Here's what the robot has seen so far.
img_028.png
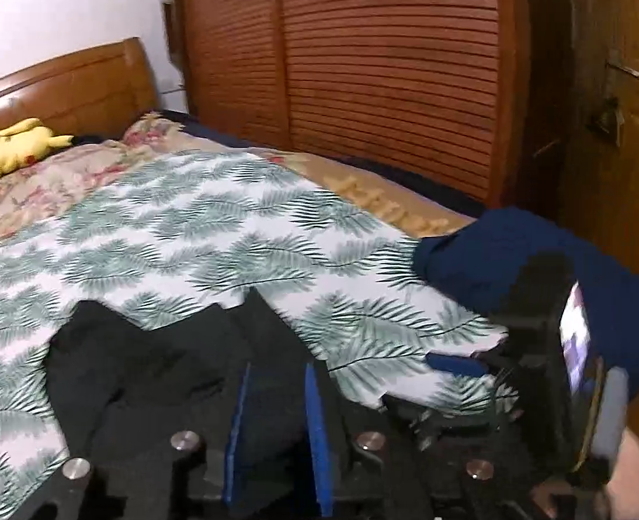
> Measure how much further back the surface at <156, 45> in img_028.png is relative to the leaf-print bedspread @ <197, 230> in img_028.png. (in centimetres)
95.1 cm
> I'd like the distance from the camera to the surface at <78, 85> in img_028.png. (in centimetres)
131.8 cm
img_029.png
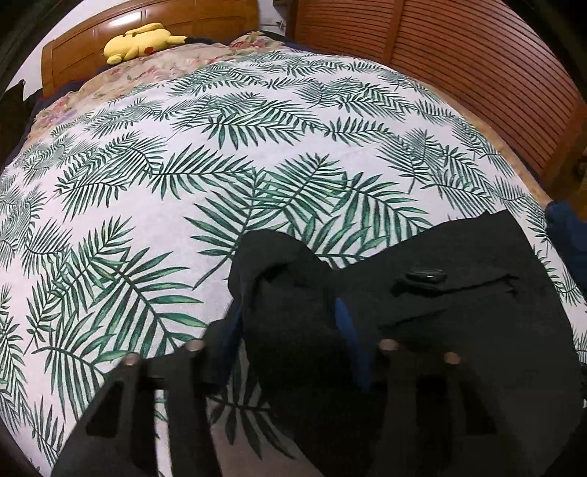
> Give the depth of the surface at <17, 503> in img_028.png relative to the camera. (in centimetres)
20.4 cm
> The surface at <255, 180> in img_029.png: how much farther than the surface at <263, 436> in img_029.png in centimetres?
10.9 cm
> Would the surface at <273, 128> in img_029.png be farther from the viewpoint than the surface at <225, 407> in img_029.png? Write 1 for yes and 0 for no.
1
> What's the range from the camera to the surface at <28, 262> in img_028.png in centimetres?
60.6 cm
